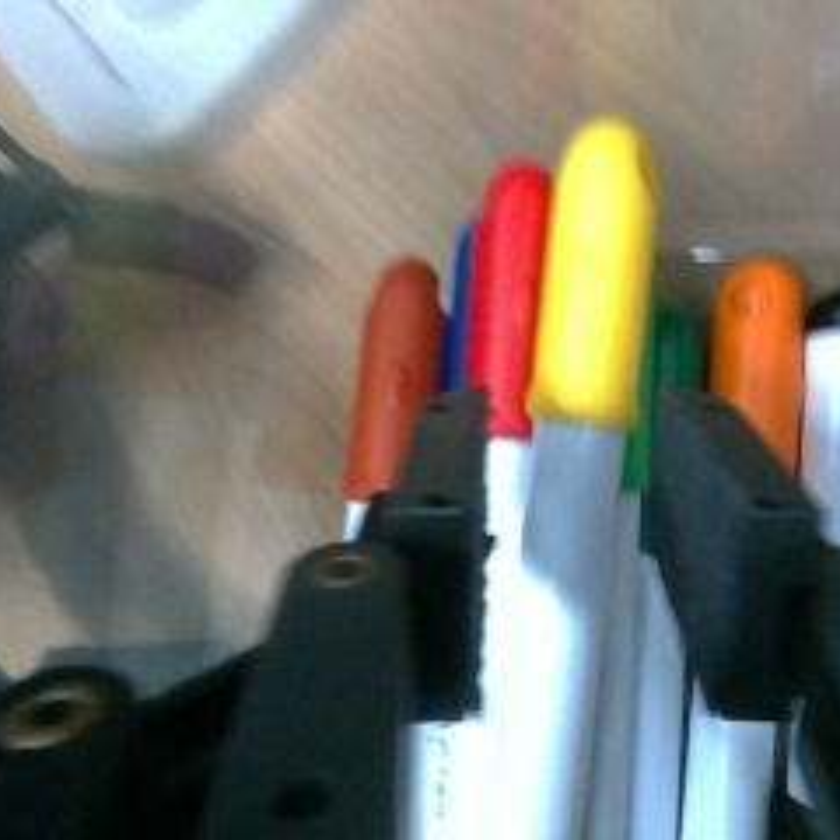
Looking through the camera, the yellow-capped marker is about 11.4 centimeters away.
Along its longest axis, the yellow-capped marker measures 4.9 centimeters.
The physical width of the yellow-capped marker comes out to 1.7 centimeters.
